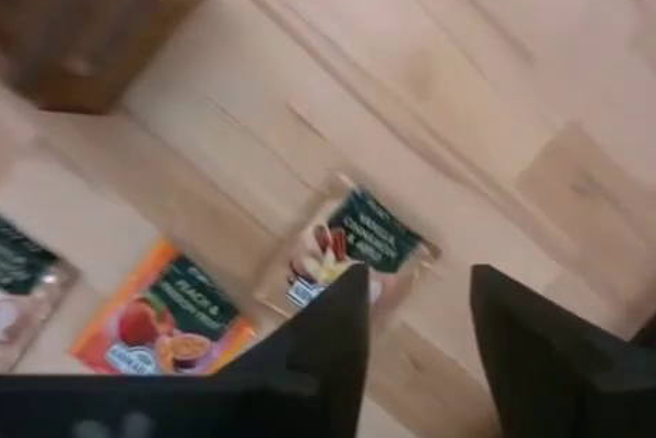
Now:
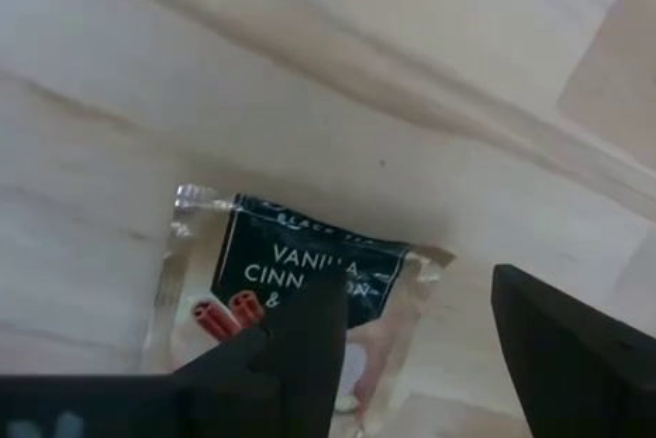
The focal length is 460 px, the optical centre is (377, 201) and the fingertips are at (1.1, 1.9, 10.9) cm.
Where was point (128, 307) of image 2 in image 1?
[290, 213]
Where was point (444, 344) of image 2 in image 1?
[425, 303]
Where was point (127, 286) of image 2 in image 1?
[293, 203]
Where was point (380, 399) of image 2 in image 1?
[382, 323]
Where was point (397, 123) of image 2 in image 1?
[432, 171]
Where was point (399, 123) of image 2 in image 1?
[433, 171]
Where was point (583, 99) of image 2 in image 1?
[529, 185]
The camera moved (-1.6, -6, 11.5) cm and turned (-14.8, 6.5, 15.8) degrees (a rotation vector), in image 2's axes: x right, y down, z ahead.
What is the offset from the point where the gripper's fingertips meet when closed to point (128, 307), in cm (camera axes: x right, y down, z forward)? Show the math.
Same point in image 1: (290, 213)
Lens distortion: small
With the camera's turn undone = (290, 213) rotated by (14.8, -6.5, -15.8) degrees = (223, 125)
Parallax in y = 125 - 307 = -182 px
Pixels from centre = 125 - 201 = -76 px
Depth = (focal length * move down - pixels from centre * move ahead) / parallax = (460 * (-6) - (-76) * 11.5) / (-182) = (-2760 - (-874)) / (-182) = -1886 / (-182) = 10.4 cm
Right of the camera = (x - centre x) * depth / focal length = (128 - 377) * 10.4 / 460 = -5.6 cm
Down from the camera = (y - centre y) * depth / focal length = (307 - 201) * 10.4 / 460 = 2.4 cm
From the fingertips = (right, down, depth) - fingertips = (-5.6, 2.4, 10.4) - (1.1, 1.9, 10.9) = (-6.7, 0.5, -0.5) cm
Between the fingers? no
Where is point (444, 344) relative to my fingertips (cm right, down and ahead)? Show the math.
Same point in image 1: (425, 303)
Lens distortion: small
With the camera's turn undone = (425, 303) rotated by (14.8, -6.5, -15.8) degrees = (382, 174)
Parallax in y = 174 - 344 = -170 px
Pixels from centre = 174 - 201 = -27 px
Depth = (focal length * move down - pixels from centre * move ahead) / parallax = (460 * (-6) - (-27) * 11.5) / (-170) = (-2760 - (-310.5)) / (-170) = -2449.5 / (-170) = 14.4 cm
Right of the camera = (x - centre x) * depth / focal length = (444 - 377) * 14.4 / 460 = 2.1 cm
Down from the camera = (y - centre y) * depth / focal length = (344 - 201) * 14.4 / 460 = 4.5 cm
From the fingertips = (right, down, depth) - fingertips = (2.1, 4.5, 14.4) - (1.1, 1.9, 10.9) = (1.0, 2.6, 3.5) cm
Between the fingers? no
